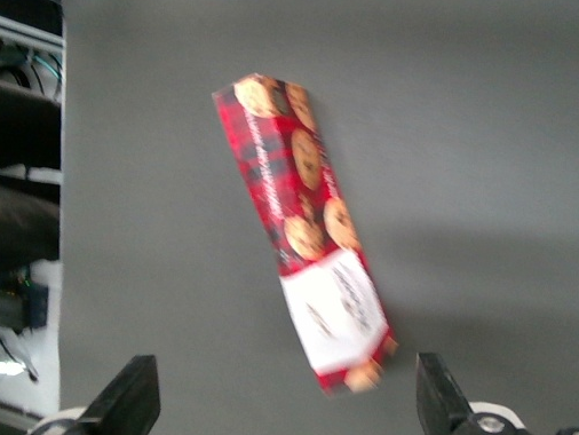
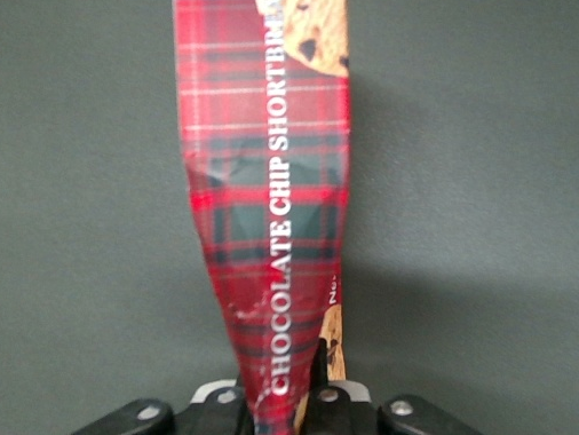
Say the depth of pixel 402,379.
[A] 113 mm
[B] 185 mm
[B] 185 mm
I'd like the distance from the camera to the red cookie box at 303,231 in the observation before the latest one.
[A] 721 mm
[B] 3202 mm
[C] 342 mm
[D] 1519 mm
[C] 342 mm
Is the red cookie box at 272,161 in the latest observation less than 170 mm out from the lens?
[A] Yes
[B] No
[A] Yes
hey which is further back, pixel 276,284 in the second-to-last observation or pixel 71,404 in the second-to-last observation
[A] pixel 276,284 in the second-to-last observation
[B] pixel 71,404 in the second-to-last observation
[B] pixel 71,404 in the second-to-last observation
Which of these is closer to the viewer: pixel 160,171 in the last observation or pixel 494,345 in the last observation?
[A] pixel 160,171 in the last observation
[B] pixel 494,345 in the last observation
[B] pixel 494,345 in the last observation
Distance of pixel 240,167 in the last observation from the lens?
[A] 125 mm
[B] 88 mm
[B] 88 mm
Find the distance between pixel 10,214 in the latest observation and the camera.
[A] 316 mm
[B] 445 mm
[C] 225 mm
[C] 225 mm
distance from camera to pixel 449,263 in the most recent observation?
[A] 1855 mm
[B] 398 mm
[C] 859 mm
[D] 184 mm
[D] 184 mm
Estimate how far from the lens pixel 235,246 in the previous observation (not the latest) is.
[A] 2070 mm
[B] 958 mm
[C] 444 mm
[C] 444 mm
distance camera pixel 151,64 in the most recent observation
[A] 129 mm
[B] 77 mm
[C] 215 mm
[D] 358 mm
[C] 215 mm
